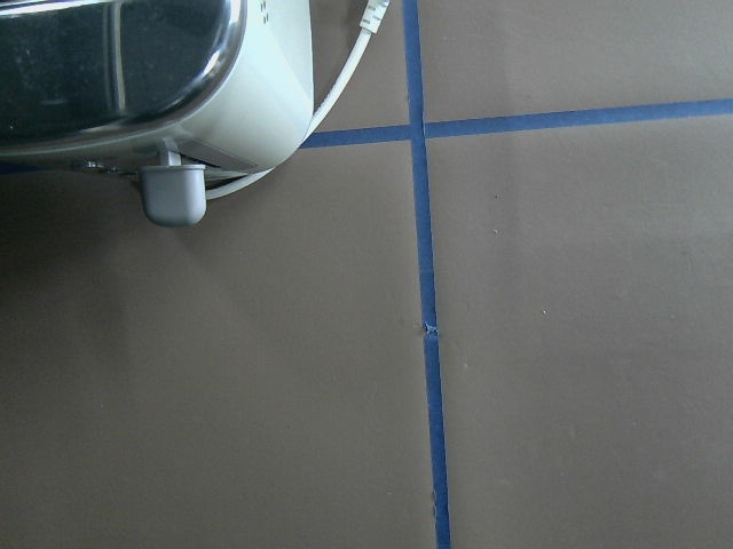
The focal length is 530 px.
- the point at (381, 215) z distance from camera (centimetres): 36.0
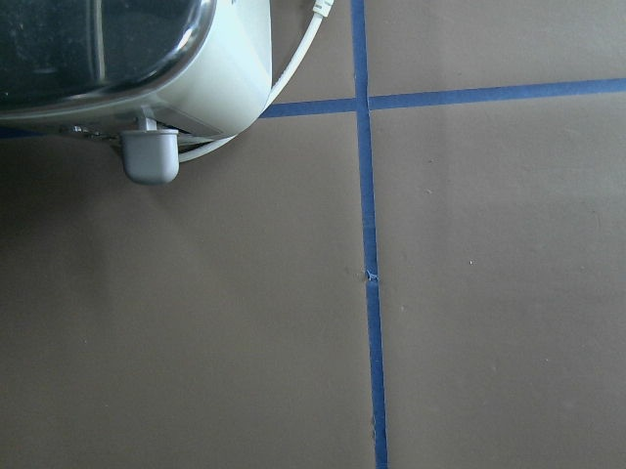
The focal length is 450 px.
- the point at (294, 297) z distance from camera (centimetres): 36.4
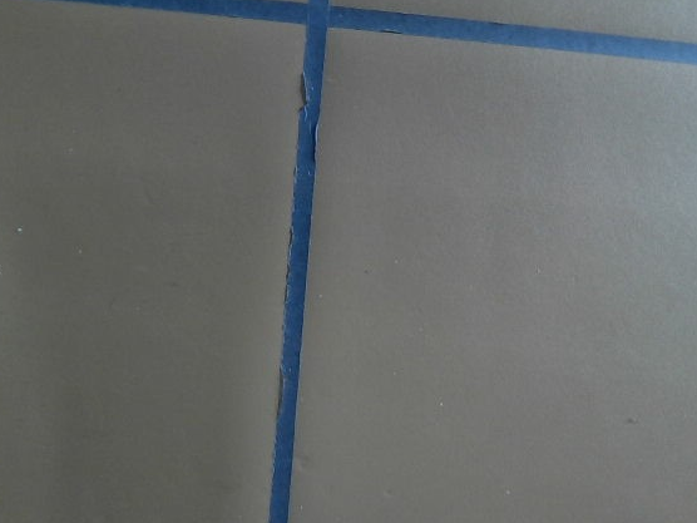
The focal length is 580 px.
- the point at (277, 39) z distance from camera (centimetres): 28.9
